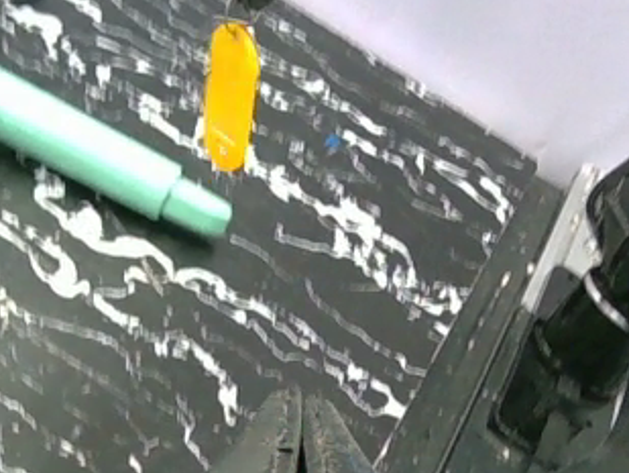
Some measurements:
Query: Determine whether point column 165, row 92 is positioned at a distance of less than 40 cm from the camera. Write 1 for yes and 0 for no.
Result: 0
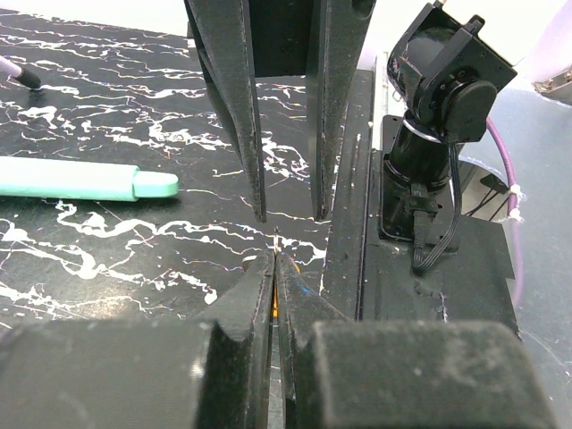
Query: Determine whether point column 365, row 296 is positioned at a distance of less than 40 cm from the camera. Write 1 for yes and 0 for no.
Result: 1
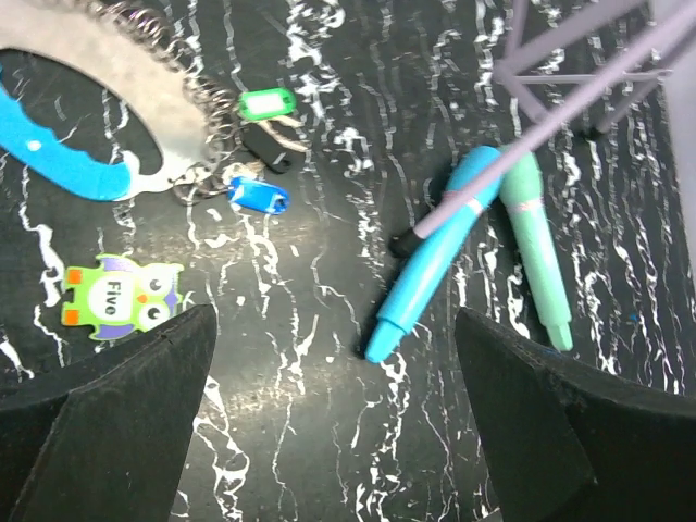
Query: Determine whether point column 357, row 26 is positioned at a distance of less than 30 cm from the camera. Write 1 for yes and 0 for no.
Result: 0
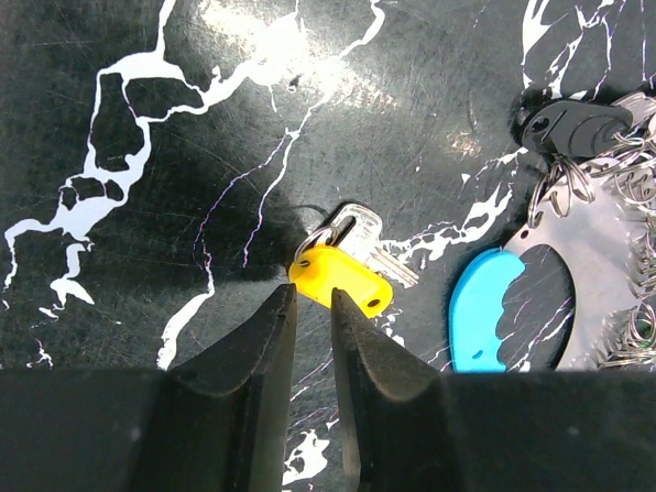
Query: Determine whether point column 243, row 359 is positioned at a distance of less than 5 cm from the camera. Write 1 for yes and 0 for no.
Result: 0
